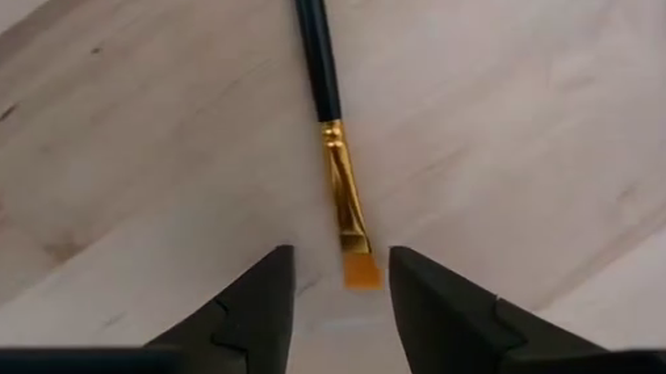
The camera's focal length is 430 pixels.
camera depth of point <45, 320>: 10.2 cm
closest to lens, point <636, 318> or the paintbrush at <327, 112>: the paintbrush at <327, 112>
camera range to point <309, 13>: 9.5 cm
